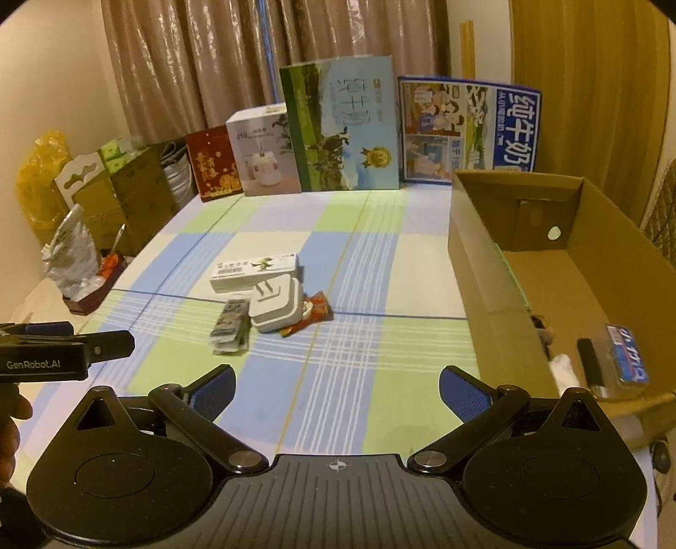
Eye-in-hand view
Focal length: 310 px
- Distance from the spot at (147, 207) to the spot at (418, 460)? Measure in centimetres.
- 144.1 centimetres
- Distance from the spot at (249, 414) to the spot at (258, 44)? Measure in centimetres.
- 151.0 centimetres
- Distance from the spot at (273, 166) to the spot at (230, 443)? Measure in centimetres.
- 62.4 centimetres
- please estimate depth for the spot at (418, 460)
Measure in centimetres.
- 5.7 centimetres
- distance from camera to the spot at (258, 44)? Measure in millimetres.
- 1093 millimetres
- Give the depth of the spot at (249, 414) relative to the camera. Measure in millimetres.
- 294 millimetres
